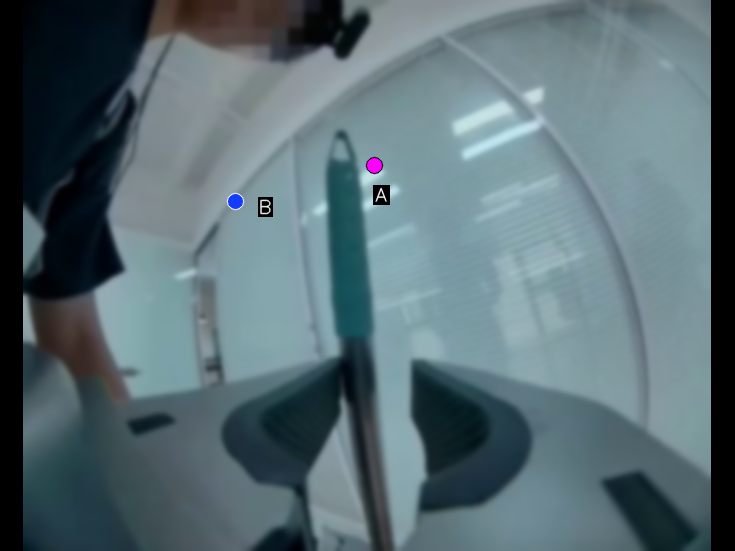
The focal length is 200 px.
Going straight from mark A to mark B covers 4.2 ft.
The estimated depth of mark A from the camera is 2.3 ft.
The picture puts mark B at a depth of 4.5 ft.
